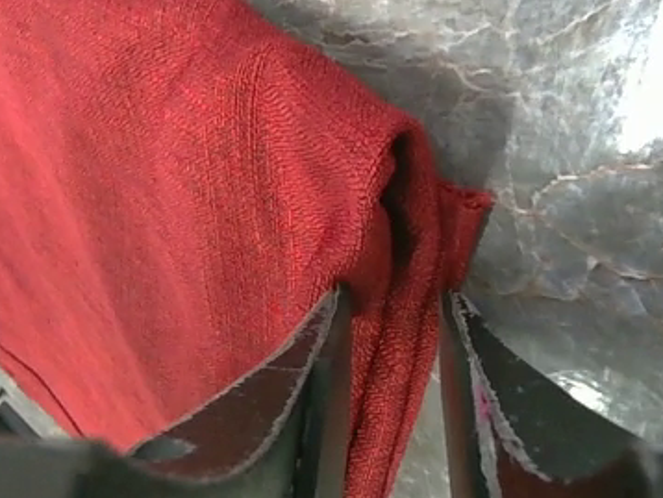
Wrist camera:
Along the gripper's forward direction, how far do the fingertips have left to the cloth located at column 176, row 174 in centimeters?

4.4

Should the TCP slide left or right to align with the cloth located at column 176, row 174?

left

